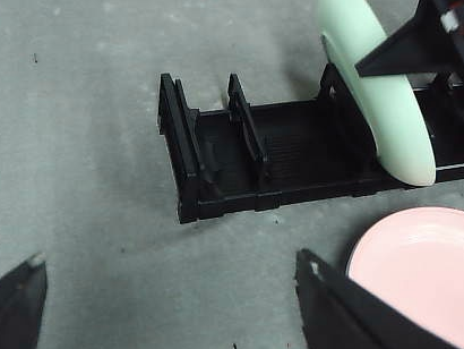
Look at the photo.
How far left/right must the TCP travel to sit in line with the pink plate located at (447, 267)? Use centimeters.
Right: 24.0 cm.
What forward distance along the tool axis separates the fingertips from the pink plate located at (447, 267)? Use centimeters.
~28.1 cm.
In this picture, how far from the camera is the black rack located at (243, 155)? Use centimeters.
~50.9 cm.
In which direction and by how much should the end effector translate sideways to align with the black rack located at (243, 155)? Use centimeters.
Right: 7.0 cm.
